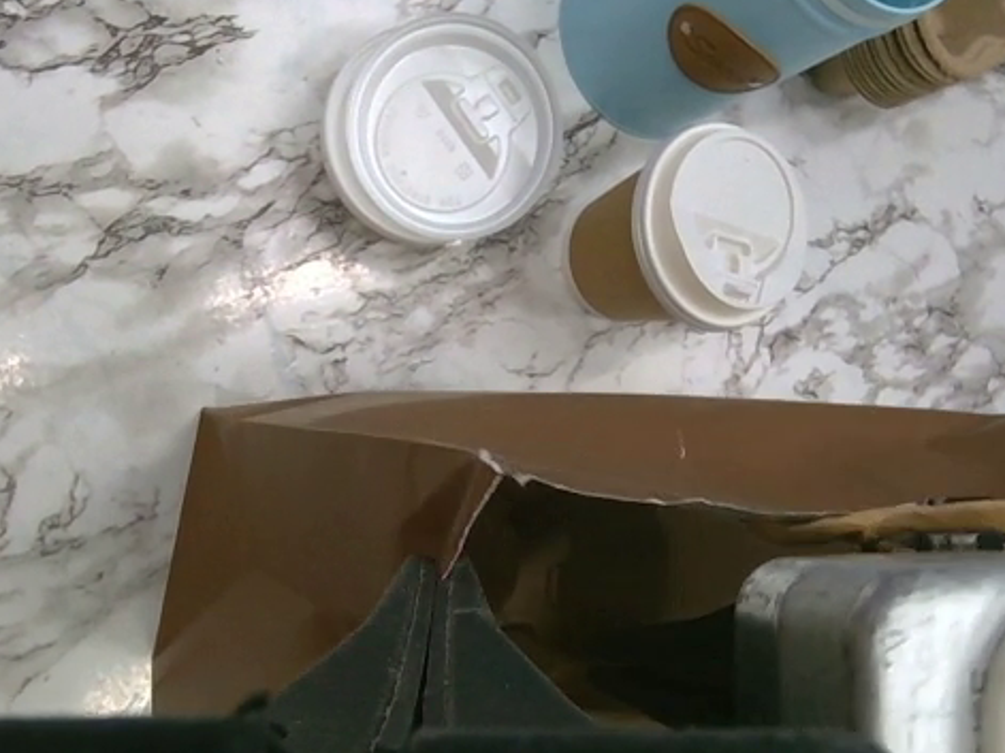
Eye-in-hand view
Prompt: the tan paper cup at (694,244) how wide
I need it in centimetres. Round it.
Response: 11

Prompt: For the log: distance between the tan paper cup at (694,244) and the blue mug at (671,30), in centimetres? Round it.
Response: 10

